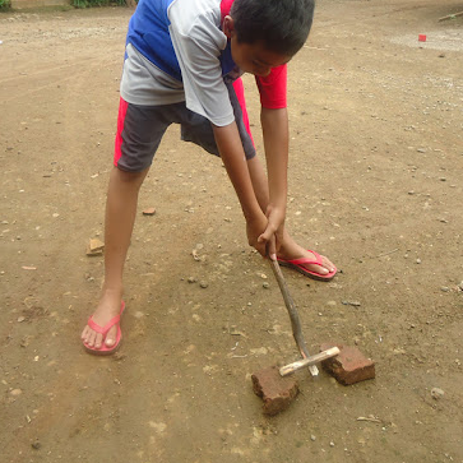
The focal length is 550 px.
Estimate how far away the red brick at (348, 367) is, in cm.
174.5
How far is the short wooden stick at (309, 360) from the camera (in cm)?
172.4
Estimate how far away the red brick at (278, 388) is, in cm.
164.9
